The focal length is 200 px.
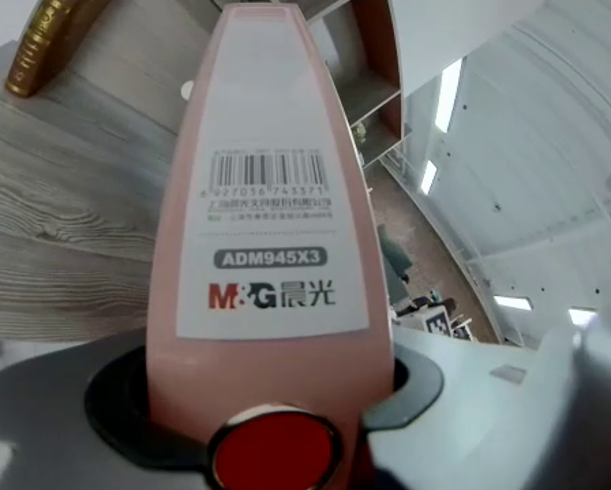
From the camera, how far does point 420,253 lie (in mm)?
4484

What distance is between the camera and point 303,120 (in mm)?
79

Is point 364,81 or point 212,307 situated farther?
point 364,81

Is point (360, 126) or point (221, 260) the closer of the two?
point (221, 260)

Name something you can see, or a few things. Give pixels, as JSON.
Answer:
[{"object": "round red disc", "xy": [273, 456]}, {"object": "brass-coloured post", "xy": [64, 21]}]

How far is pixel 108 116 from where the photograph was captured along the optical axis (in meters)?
0.213

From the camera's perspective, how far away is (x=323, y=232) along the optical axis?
67 mm

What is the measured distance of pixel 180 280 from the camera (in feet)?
0.184

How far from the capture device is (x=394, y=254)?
8.280 feet

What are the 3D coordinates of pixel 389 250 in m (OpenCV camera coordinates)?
(1.036, 0.078, 2.544)

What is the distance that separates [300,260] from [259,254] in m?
0.013

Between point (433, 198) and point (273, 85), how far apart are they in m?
5.350

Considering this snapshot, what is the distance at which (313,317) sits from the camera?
0.060 m

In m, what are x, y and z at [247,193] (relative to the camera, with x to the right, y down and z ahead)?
(-0.019, -0.017, 0.065)

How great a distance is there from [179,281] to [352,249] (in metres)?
0.056

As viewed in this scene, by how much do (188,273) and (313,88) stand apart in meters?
0.101

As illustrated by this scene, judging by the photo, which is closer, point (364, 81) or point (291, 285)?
point (291, 285)

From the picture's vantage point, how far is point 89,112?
6.89 inches
